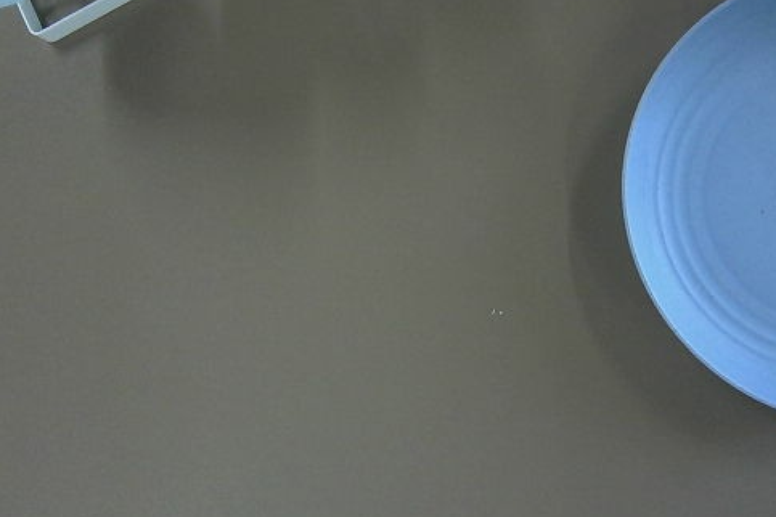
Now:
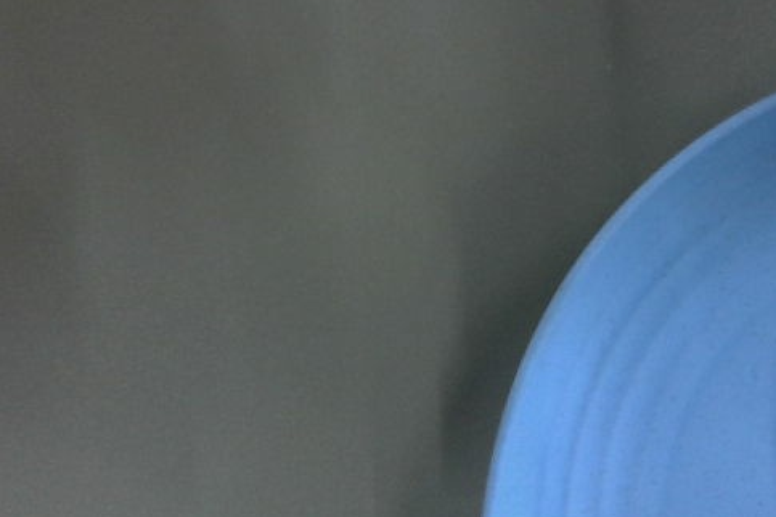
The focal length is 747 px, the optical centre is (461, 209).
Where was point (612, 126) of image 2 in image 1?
[682, 9]
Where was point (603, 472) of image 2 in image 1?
[675, 166]
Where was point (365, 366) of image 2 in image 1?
[562, 121]
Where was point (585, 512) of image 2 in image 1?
[666, 182]
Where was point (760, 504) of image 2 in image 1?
[750, 183]
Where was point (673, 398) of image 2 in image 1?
[709, 134]
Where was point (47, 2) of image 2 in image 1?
out of view
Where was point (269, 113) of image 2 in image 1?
[517, 4]
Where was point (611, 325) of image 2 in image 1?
[680, 95]
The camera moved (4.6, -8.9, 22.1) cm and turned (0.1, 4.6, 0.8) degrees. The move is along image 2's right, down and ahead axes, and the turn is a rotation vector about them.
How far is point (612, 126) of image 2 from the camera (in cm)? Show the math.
Match in image 1: (682, 9)
Lens distortion: small
With the camera's turn undone = (682, 9) rotated by (-0.1, -4.6, -0.8) degrees = (615, 12)
Disparity in y = 12 - 126 = -114 px
Pixels from centre = 12 - 209 = -197 px
Depth = (focal length · move down - pixels from centre · move ahead) / disparity = (747 · (-8.9) - (-197) · 22.1) / (-114) = (-6648.3 - (-4353.7)) / (-114) = -2294.6 / (-114) = 20.1 cm
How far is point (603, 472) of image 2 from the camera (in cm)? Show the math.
Match in image 1: (675, 166)
Lens distortion: small
With the camera's turn undone = (675, 166) rotated by (-0.1, -4.6, -0.8) degrees = (611, 166)
Disparity in y = 166 - 472 = -306 px
Pixels from centre = 166 - 209 = -43 px
Depth = (focal length · move down - pixels from centre · move ahead) / disparity = (747 · (-8.9) - (-43) · 22.1) / (-306) = (-6648.3 - (-950.3)) / (-306) = -5698 / (-306) = 18.6 cm
